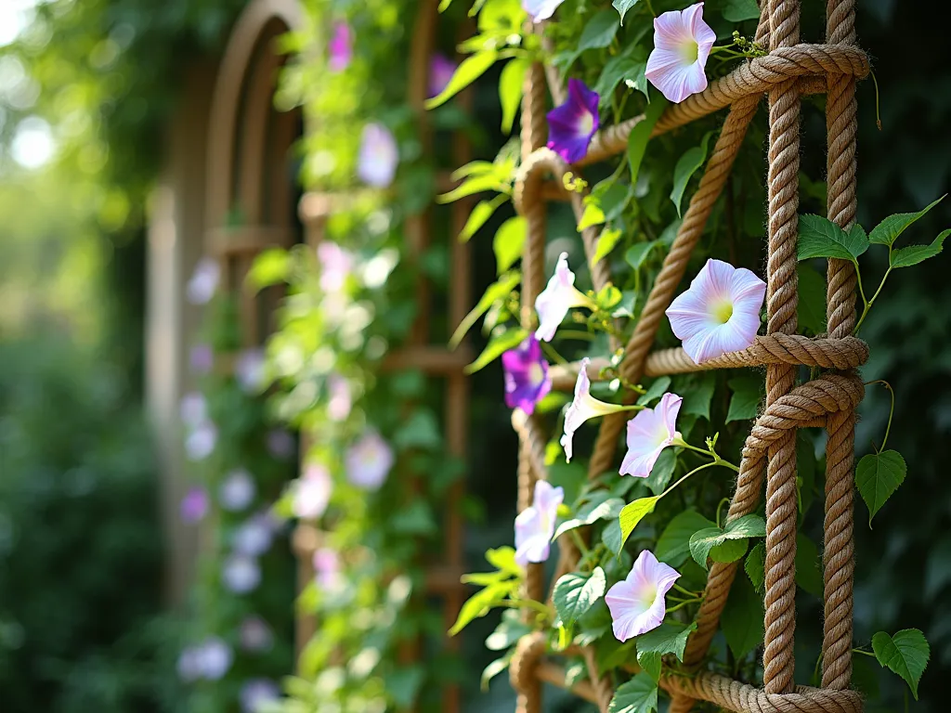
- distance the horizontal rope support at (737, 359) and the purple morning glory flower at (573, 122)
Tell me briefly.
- That's roughly 24.3 centimeters.
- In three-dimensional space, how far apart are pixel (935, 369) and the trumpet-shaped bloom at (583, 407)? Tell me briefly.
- About 42.5 centimeters, straight-line.
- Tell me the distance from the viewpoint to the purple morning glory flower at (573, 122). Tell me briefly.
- Approximately 102.6 centimeters.
